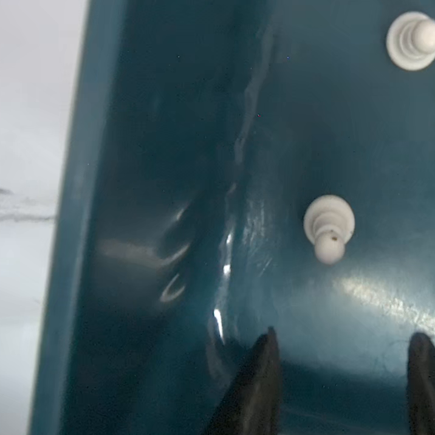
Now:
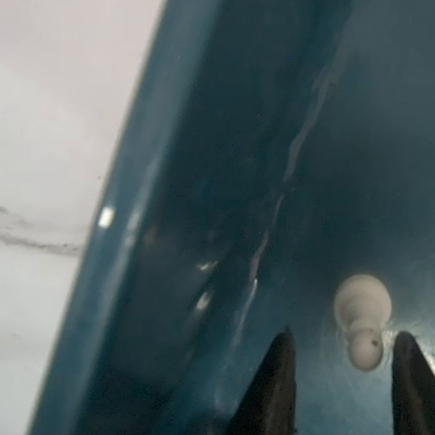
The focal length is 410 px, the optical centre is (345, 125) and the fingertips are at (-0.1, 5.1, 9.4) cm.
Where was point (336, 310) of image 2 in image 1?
[306, 226]
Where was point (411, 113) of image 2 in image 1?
[346, 49]
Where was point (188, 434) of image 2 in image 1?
[192, 357]
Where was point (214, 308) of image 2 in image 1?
[197, 244]
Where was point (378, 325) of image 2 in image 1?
[342, 231]
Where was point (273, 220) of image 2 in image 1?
[238, 162]
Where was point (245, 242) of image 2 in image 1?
[213, 186]
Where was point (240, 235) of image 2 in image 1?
[206, 181]
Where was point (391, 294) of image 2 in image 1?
[352, 208]
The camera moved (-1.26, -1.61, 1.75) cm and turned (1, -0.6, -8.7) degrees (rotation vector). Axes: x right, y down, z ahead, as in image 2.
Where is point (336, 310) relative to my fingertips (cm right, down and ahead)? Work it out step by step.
Same point in image 1: (306, 226)
Lens distortion: small
Without the rotation = (306, 226) rotated by (-1, 0.6, 8.7) degrees = (295, 227)
Disparity in y = 227 - 310 = -83 px
Pixels from centre = 227 - 125 = 102 px
Depth = (focal length · move down - pixels from centre · move ahead) / disparity = (410 · (-1.61) - 102 · 1.75) / (-83) = (-660.1 - 178.5) / (-83) = -838.6 / (-83) = 10.1 cm
Right of the camera ≈ -0.2 cm
Down from the camera ≈ 4.3 cm
Offset = (right, down, depth) - fingertips = (-0.2, 4.3, 10.1) - (-0.1, 5.1, 9.4) = (-0.1, -0.8, 0.7) cm
Would the fingertips close on that exact spot? maybe
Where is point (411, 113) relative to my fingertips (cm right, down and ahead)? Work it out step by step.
Same point in image 1: (346, 49)
Lens distortion: small
Without the rotation = (346, 49) rotated by (-1, 0.6, 8.7) degrees = (361, 58)
Disparity in y = 58 - 113 = -55 px
Pixels from centre = 58 - 125 = -67 px
Depth = (focal length · move down - pixels from centre · move ahead) / disparity = (410 · (-1.61) - (-67) · 1.75) / (-55) = (-660.1 - (-117.25)) / (-55) = -542.85 / (-55) = 9.9 cm
Right of the camera = (x - centre x) · depth / focal length = (411 - 345) · 9.9 / 410 = 1.6 cm
Down from the camera = (y - centre y) · depth / focal length = (113 - 125) · 9.9 / 410 = -0.3 cm
Offset = (right, down, depth) - fingertips = (1.6, -0.3, 9.9) - (-0.1, 5.1, 9.4) = (1.7, -5.4, 0.5) cm
Would the fingertips close on that exact spot? no
